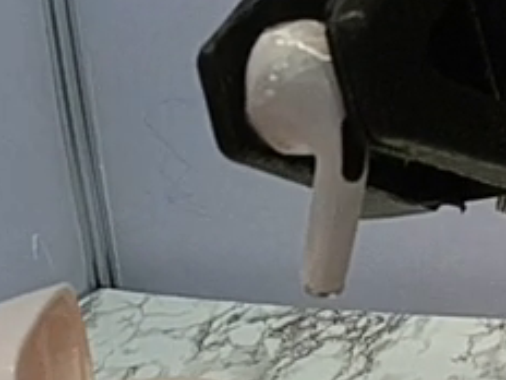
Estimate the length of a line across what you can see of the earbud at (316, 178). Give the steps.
Real size ≈ 3.3 cm
Opposite edges: (273, 29), (346, 277)
Size in pixels = √((346 − 273)² + (277 − 29)²) = 259 px
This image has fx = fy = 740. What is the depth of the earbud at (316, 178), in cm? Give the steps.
Depth = focal length × real size / size in pixels = 740 × 3.3 / 259 = 9.4 cm
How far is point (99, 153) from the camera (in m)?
1.019
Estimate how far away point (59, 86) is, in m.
0.996
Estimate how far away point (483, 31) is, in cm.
12.4
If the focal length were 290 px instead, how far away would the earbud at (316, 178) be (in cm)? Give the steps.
Depth = focal length × real size / size in pixels = 290 × 3.3 / 259 = 3.7 cm
